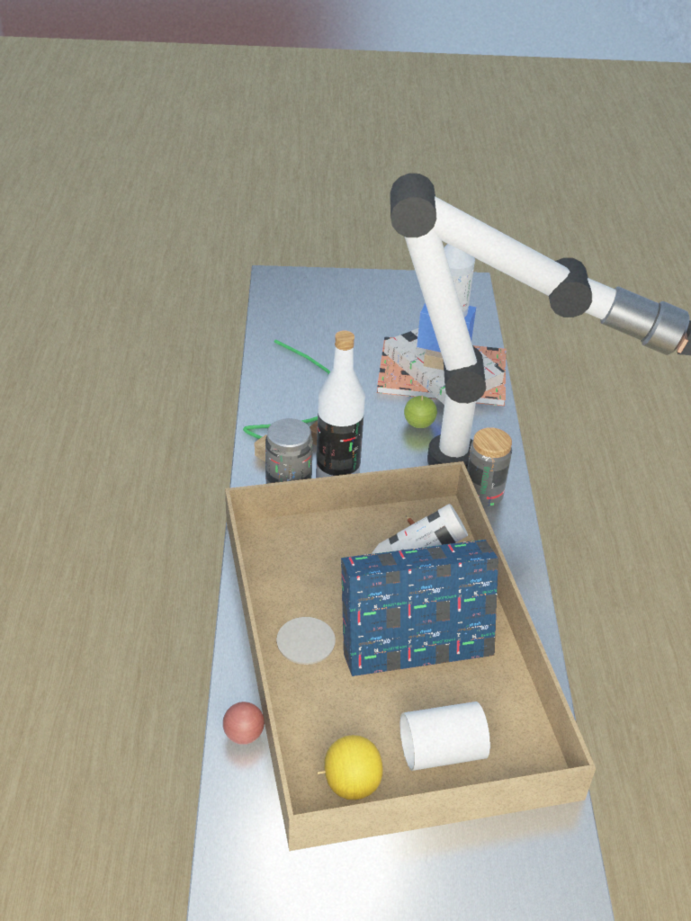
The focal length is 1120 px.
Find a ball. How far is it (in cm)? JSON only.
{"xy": [243, 722], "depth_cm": 150.1}
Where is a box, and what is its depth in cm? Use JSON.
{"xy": [418, 606], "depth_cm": 158.0}
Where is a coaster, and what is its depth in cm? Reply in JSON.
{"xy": [306, 640], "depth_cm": 166.6}
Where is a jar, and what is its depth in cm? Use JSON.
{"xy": [288, 451], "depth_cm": 182.7}
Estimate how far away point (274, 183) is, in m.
4.69
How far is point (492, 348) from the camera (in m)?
2.23
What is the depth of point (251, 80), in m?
5.44
